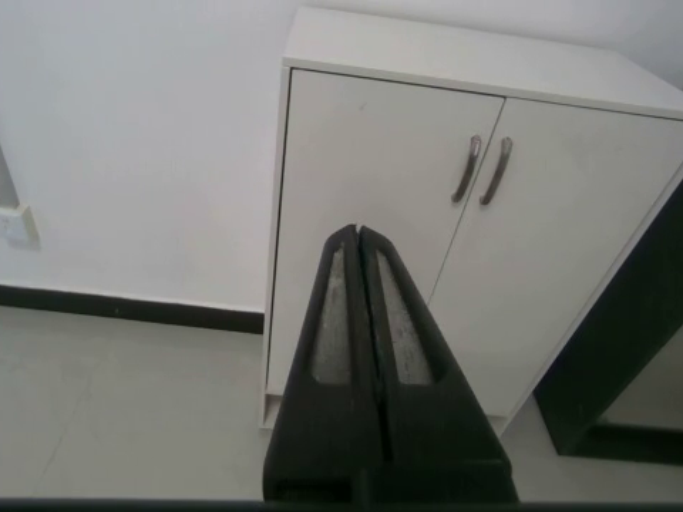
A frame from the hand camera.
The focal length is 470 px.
The distance between the lens and the point at (9, 295) is 995 millimeters.
A straight line from the point at (401, 22) to the point at (127, 448) would be 845 millimeters long.
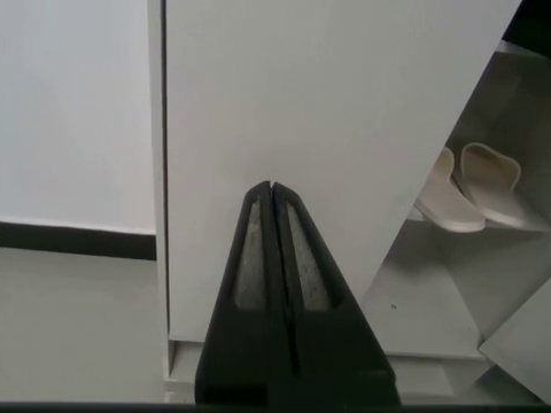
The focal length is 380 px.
The distance between the lens and the point at (458, 327) is 576 millimeters.
A straight line from the point at (458, 327) to the point at (133, 387) would be 486 millimeters long.
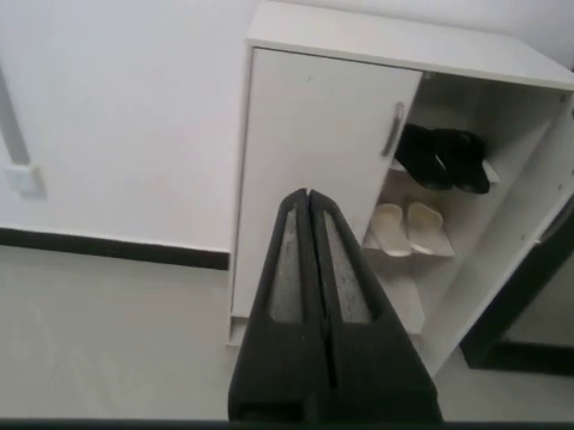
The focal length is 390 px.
The distance between the lens and the point at (29, 380) is 808 millimeters.
A straight line from the point at (188, 243) to the point at (413, 315) would be 596 millimeters long.
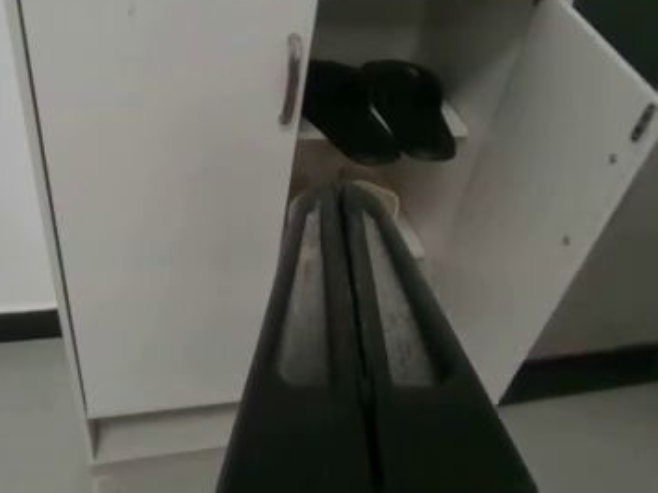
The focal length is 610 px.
The distance between the lens and the point at (56, 171) is 497 millimeters.
A straight line from the point at (184, 15) to the point at (256, 247) would be 258 millimeters long.
